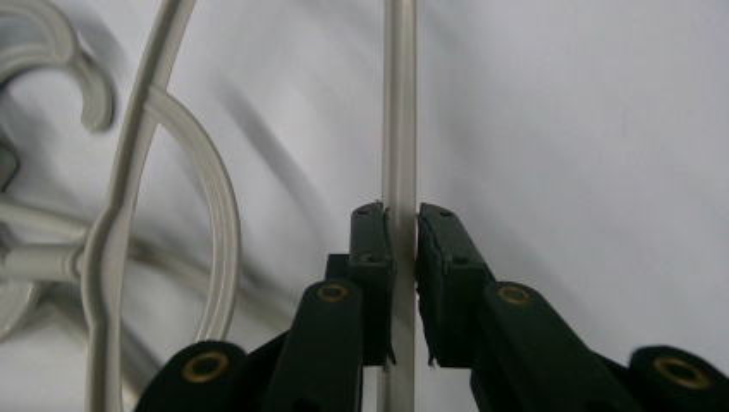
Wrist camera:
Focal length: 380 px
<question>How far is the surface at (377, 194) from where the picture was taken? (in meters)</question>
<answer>Approx. 0.168 m.</answer>
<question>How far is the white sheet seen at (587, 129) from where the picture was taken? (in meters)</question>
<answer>Approx. 0.172 m.</answer>
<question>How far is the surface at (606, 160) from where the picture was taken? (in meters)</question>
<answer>Approx. 0.170 m.</answer>
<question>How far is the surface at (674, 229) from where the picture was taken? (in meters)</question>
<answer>Approx. 0.164 m.</answer>
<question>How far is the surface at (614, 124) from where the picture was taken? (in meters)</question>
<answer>Approx. 0.172 m.</answer>
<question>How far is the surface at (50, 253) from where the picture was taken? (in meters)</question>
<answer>Approx. 0.160 m.</answer>
